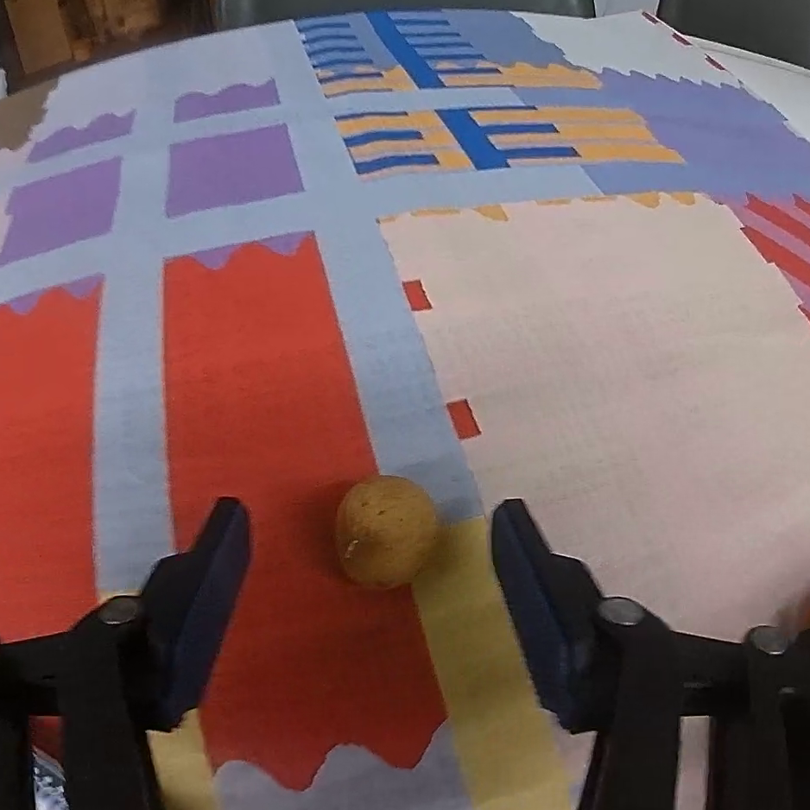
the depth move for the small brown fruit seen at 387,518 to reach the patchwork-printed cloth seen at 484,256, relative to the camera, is farther
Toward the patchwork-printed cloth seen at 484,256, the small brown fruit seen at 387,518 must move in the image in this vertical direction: up.
